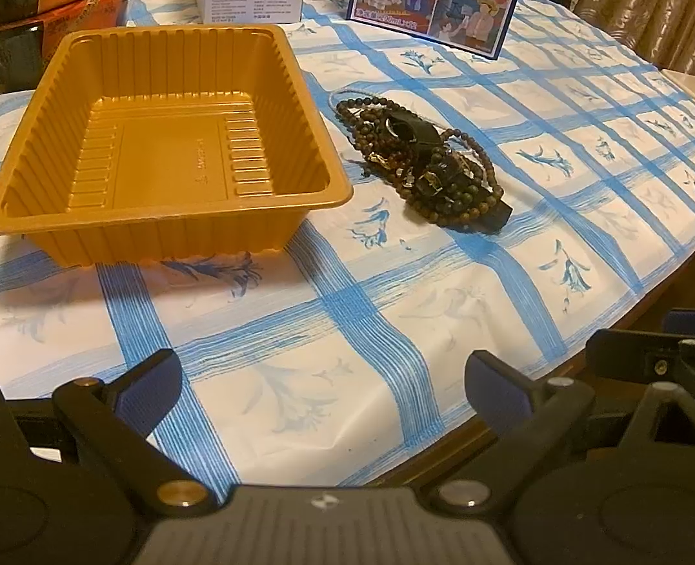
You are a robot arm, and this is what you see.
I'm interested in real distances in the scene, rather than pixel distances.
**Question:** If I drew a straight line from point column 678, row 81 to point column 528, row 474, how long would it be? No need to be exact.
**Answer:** Around 57 inches, point to point.

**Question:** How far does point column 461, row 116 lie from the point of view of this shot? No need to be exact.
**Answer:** Roughly 18 inches from the viewpoint.

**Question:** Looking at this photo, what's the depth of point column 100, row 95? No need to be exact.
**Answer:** Roughly 15 inches.

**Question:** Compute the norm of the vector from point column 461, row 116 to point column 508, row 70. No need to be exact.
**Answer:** It comes to 8 inches.

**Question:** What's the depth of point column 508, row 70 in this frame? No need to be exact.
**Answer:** 23 inches from the camera.

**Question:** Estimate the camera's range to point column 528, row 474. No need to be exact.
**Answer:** The depth is 3 inches.

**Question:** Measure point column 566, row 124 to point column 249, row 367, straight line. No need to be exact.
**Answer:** ~19 inches

